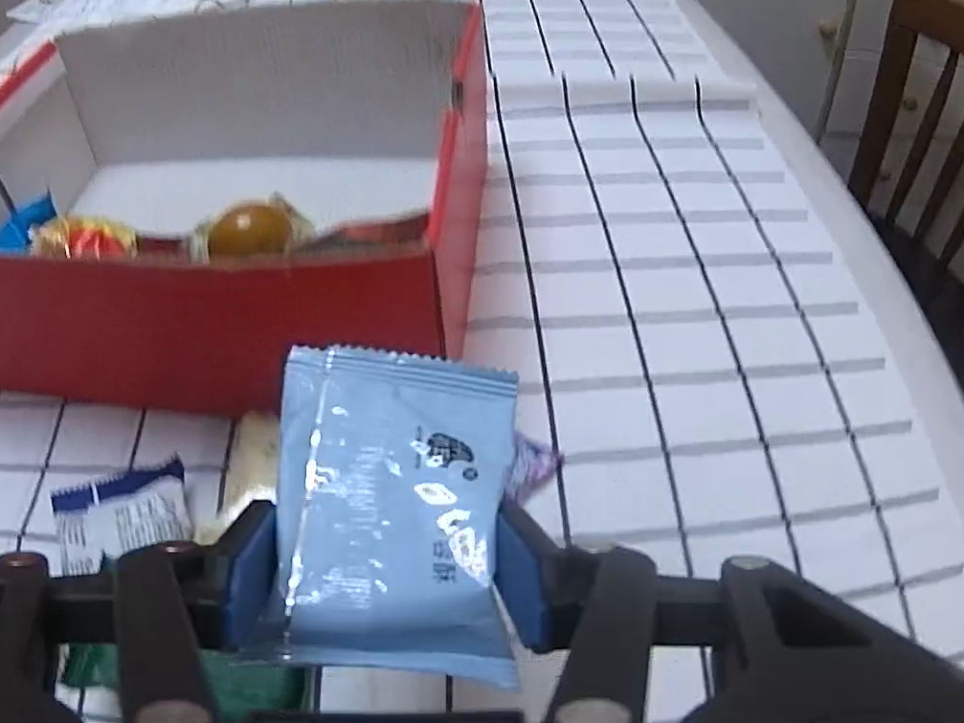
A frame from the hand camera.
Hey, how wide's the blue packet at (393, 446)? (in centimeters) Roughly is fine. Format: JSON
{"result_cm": 4}
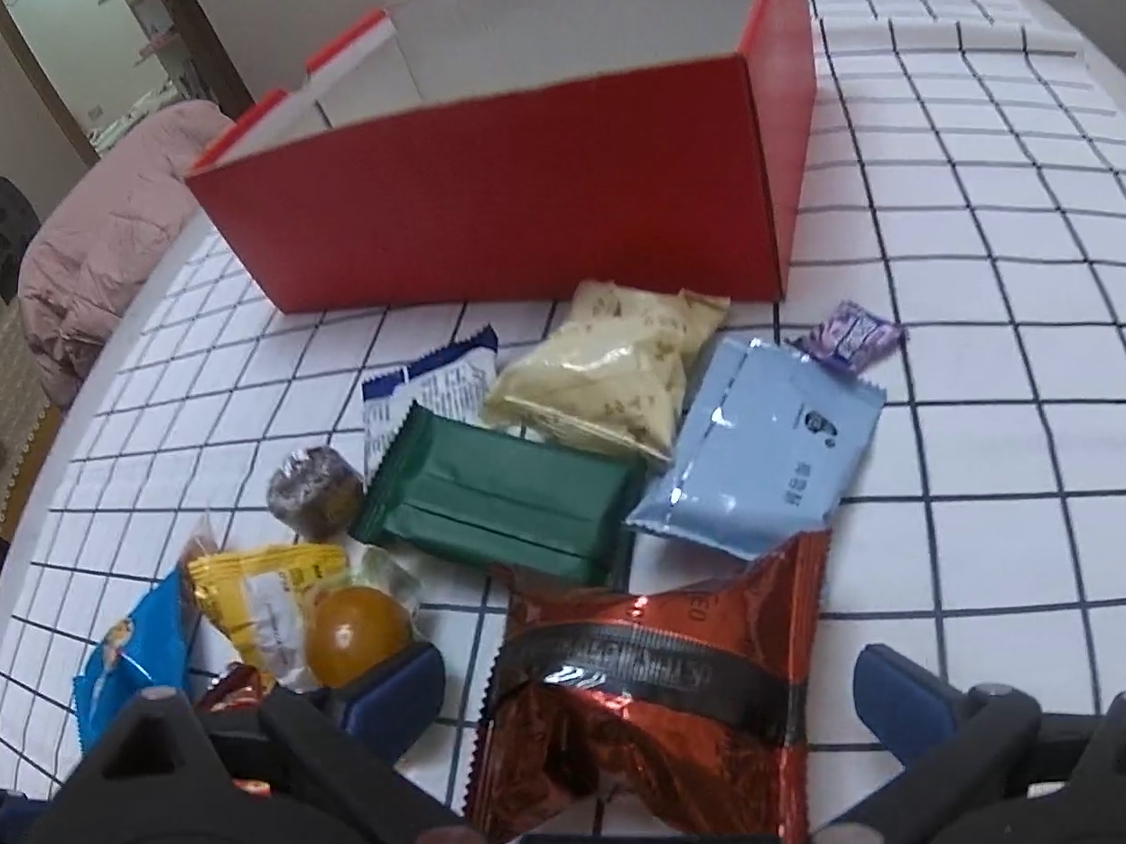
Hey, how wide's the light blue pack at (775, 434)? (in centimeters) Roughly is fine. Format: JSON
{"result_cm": 5}
